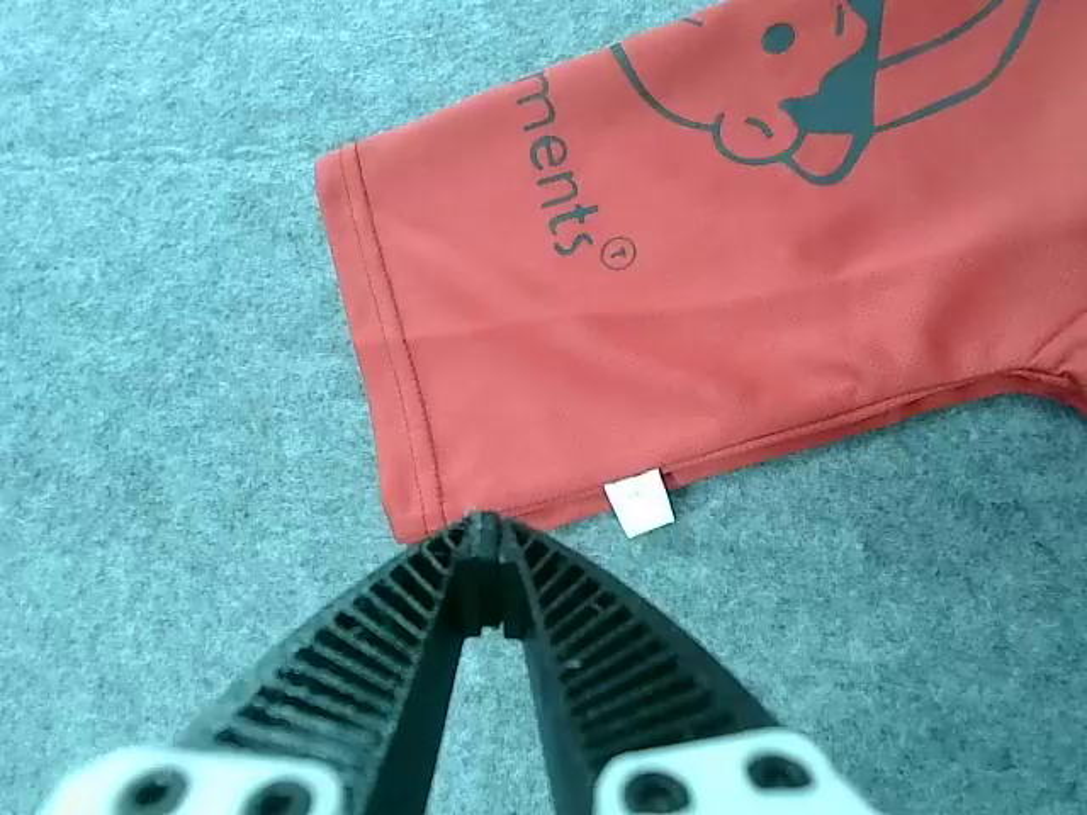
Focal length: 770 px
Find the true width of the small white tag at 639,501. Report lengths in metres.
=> 0.016 m
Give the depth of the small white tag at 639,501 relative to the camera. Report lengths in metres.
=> 0.232 m
